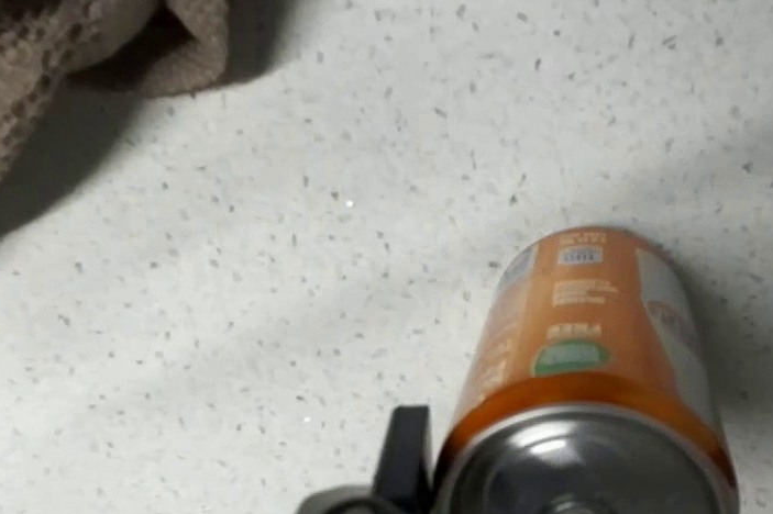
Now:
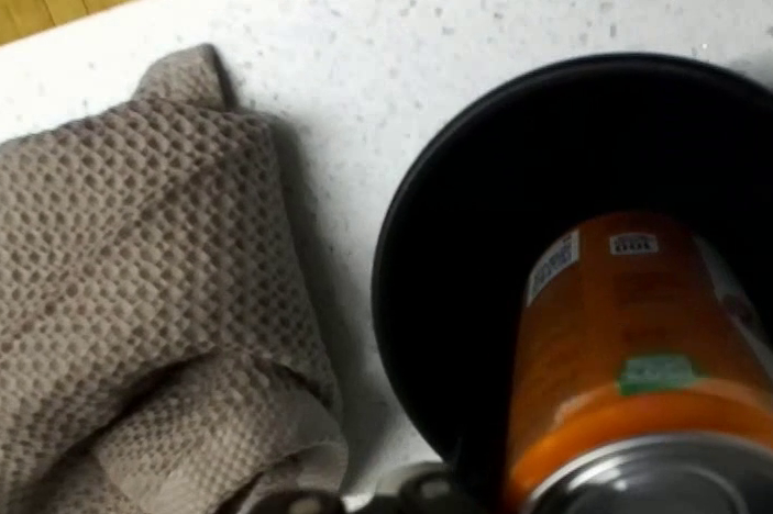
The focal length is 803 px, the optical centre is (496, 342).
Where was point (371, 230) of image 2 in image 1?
out of view
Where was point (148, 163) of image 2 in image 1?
out of view
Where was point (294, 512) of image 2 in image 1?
on the gripper
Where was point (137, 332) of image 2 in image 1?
out of view
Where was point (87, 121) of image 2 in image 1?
out of view
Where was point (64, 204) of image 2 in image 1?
out of view
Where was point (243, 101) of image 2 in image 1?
out of view
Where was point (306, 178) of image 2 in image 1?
out of view
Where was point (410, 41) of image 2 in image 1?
out of view
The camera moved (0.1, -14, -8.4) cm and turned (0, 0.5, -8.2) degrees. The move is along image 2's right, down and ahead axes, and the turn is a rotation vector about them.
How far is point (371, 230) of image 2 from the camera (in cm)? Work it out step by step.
In image 1: out of view, so can't triangulate
Depth: about 25.9 cm
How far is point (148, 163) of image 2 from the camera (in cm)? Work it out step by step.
In image 1: out of view, so can't triangulate
Depth: about 21.9 cm
